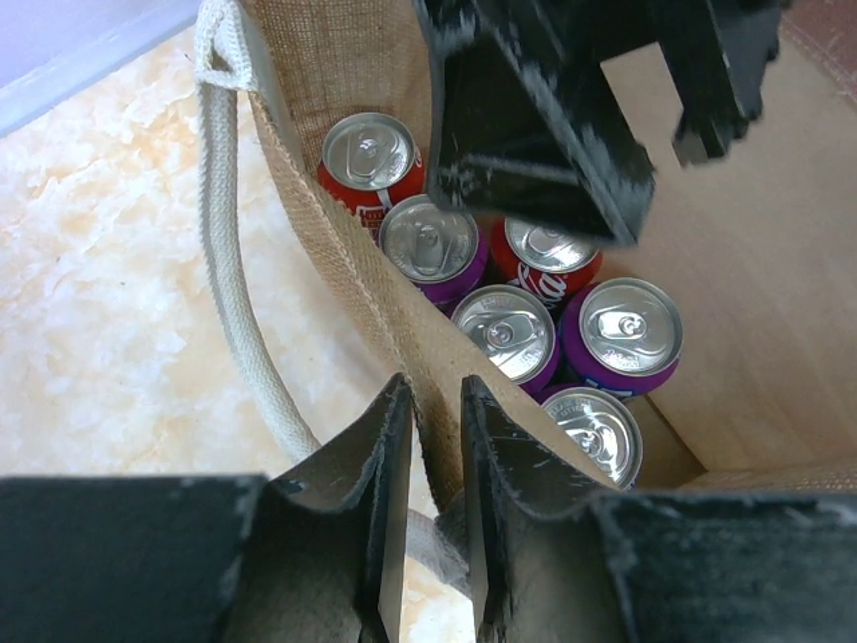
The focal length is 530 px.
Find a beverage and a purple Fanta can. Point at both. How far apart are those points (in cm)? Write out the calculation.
Beverage: at (438, 248), depth ≈ 28.3 cm
Purple Fanta can: at (504, 320), depth ≈ 26.9 cm
Offset in the image plane ≈ 5.1 cm
Depth offset = 28.3 - 26.9 = 1.4 cm
Distance = √(offset in the image plane² + depth offset²) = √(5.1² + 1.4²) = 5.3 cm
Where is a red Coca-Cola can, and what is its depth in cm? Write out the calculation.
Pixel: (370, 168)
Opposite edges: (335, 126), (404, 197)
Apparent size = √((404 - 335)² + (197 - 126)²) = 99 px
Physical size ≈ 5.9 cm
Distance from the camera = focal length · physical size / apparent size = 530 · 5.9 / 99 = 31.6 cm
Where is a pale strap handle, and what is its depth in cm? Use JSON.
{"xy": [230, 50], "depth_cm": 13.6}
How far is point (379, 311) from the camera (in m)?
0.14
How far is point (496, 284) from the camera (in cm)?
27.5
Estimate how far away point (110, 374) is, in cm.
37.3
